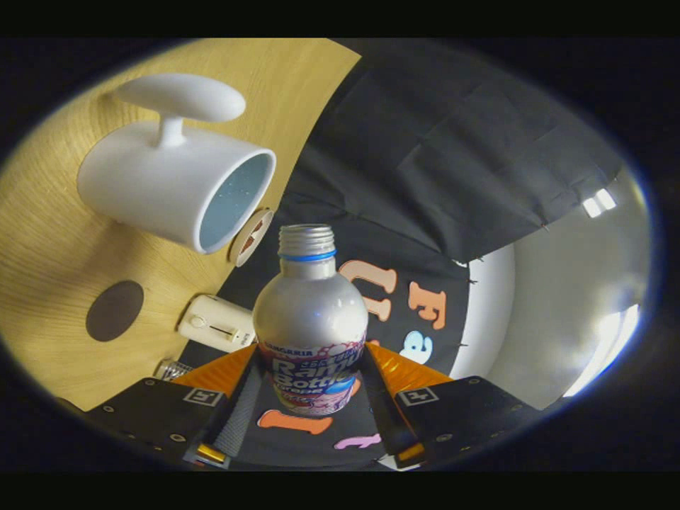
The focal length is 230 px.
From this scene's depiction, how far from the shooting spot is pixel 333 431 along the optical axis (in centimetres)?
63.3

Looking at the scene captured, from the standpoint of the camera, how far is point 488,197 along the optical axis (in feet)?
2.612

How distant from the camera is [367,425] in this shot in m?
0.688

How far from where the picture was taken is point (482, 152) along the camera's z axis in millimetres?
639

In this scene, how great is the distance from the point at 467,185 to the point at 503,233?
1.244 ft

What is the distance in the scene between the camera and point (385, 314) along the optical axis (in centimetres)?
95.6

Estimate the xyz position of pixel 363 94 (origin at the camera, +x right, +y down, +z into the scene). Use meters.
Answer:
(0.100, -0.583, 0.563)

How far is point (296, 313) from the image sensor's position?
102mm

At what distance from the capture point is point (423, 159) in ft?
2.423

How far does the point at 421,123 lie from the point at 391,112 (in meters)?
0.108

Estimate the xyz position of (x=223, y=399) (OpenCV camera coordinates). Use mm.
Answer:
(-43, 65, 65)

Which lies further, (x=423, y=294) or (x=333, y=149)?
(x=423, y=294)

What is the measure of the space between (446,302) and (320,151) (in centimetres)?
102.4

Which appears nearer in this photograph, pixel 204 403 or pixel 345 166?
pixel 204 403

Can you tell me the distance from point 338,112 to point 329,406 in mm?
834

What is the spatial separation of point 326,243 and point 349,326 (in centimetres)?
4.8

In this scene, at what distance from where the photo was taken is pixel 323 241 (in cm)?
10.8

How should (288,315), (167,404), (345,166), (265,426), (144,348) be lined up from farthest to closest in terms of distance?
(345,166) > (265,426) > (144,348) > (288,315) > (167,404)

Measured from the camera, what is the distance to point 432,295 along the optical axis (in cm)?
110.4

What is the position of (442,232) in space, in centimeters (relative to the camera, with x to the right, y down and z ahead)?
(49.9, -12.6, 104.5)

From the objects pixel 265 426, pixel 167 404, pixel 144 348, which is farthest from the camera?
pixel 265 426

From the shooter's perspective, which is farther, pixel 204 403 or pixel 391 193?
pixel 391 193

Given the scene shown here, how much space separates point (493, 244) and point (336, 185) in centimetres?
85.2
